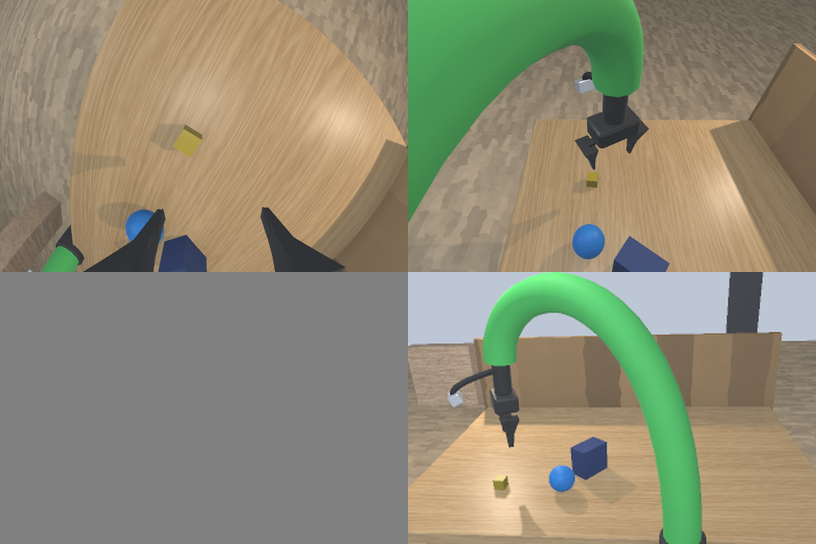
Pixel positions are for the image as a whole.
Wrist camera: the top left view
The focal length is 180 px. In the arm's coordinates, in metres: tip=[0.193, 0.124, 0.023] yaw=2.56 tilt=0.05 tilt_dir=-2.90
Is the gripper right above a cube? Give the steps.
Cube: at (188, 141)
Spot straight below the gripper: (209, 162)
Offset right in the picture ~ -0.025 m
Offset up in the picture ~ 0.038 m
Picture right, in the arm's axes = (cos(yaw), sin(yaw)) = (cos(2.56), sin(2.56)) = (-0.836, 0.549)
Picture up, in the arm's axes = (-sin(yaw), cos(yaw)) = (-0.549, -0.836)
Move = offset right * picture right + offset up * picture up = -0.025 * (-0.836, 0.549) + 0.038 * (-0.549, -0.836) = (0.000, -0.045) m
Goal = tip + move = (0.193, 0.124) + (0.000, -0.045) = (0.193, 0.079) m
Distance to move = sqrt(0.000**2 + (-0.045)**2) = 0.045 m
Lined up (within 0.02 m)? 0.045 >= 0.02, so no
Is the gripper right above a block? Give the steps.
Block: at (183, 265)
Spot straight below the gripper: (209, 162)
Offset right in the picture ~ -0.045 m
Offset up in the picture ~ -0.143 m
Picture right, in the arm's axes = (cos(yaw), sin(yaw)) = (cos(2.56), sin(2.56)) = (-0.836, 0.549)
Picture up, in the arm's axes = (-sin(yaw), cos(yaw)) = (-0.549, -0.836)
Move = offset right * picture right + offset up * picture up = -0.045 * (-0.836, 0.549) + (-0.143) * (-0.549, -0.836) = (0.116, 0.095) m
Goal = tip + move = (0.193, 0.124) + (0.116, 0.095) = (0.309, 0.219) m
Distance to move = sqrt(0.116**2 + 0.095**2) = 0.150 m
Lined up (within 0.02 m)? 0.150 >= 0.02, so no
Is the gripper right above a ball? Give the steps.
Ball: at (138, 223)
Spot straight below the gripper: (209, 162)
Offset right in the picture ~ -0.104 m
Offset up in the picture ~ -0.073 m
Picture right, in the arm's axes = (cos(yaw), sin(yaw)) = (cos(2.56), sin(2.56)) = (-0.836, 0.549)
Picture up, in the arm's axes = (-sin(yaw), cos(yaw)) = (-0.549, -0.836)
Move = offset right * picture right + offset up * picture up = -0.104 * (-0.836, 0.549) + (-0.073) * (-0.549, -0.836) = (0.127, 0.004) m
Goal = tip + move = (0.193, 0.124) + (0.127, 0.004) = (0.320, 0.128) m
Distance to move = sqrt(0.127**2 + 0.004**2) = 0.127 m
Lined up (within 0.02 m)? 0.127 >= 0.02, so no
